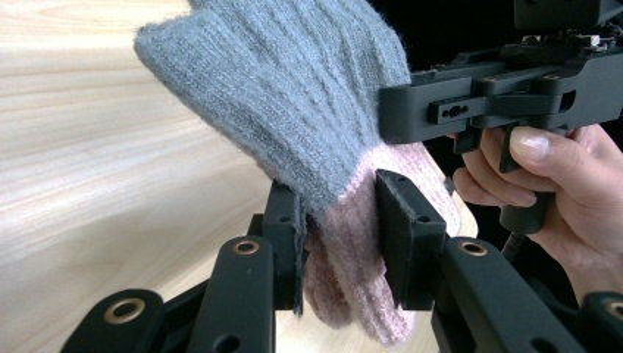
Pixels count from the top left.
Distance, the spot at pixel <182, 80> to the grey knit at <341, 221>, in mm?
about 55 mm
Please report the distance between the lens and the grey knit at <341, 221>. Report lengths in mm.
about 90 mm
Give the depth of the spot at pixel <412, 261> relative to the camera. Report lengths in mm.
about 74 mm
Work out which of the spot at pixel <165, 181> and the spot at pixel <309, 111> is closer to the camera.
the spot at pixel <309, 111>
